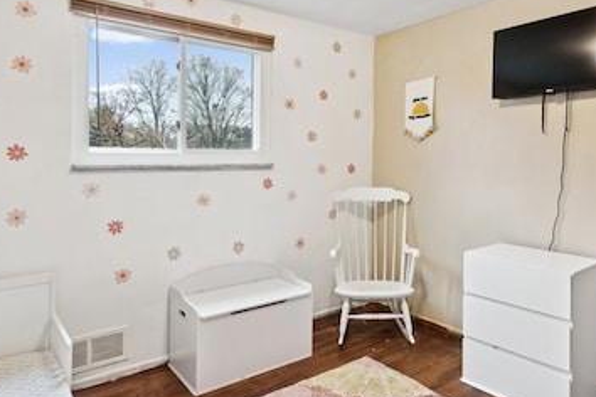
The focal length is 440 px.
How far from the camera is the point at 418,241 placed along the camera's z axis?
131 inches

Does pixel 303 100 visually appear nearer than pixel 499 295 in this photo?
No

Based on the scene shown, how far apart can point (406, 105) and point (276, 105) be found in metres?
1.02

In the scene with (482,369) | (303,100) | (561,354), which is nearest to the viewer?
(561,354)

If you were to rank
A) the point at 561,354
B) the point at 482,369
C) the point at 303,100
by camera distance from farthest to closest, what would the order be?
the point at 303,100, the point at 482,369, the point at 561,354

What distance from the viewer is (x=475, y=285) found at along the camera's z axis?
2380 mm

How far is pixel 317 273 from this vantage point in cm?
343

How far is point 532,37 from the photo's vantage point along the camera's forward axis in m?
2.30

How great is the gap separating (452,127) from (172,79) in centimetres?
189

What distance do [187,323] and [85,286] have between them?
57cm

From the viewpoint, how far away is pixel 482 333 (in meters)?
2.37

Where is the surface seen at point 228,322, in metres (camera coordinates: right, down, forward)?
(-0.35, 0.65, 2.55)

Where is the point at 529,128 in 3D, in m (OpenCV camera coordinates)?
(1.41, -0.42, 2.47)

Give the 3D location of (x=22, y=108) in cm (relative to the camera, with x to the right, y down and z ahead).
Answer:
(-134, -46, 232)

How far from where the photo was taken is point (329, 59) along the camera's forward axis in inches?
130

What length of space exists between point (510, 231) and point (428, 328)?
40.1 inches

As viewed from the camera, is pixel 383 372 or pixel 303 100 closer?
pixel 383 372

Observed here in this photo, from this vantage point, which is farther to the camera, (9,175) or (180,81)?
(180,81)

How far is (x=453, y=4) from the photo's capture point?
106 inches

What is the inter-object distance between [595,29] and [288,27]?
1.96 meters

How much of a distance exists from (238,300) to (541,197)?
1874 millimetres

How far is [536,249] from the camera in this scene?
2.45m

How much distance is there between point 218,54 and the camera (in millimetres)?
2917
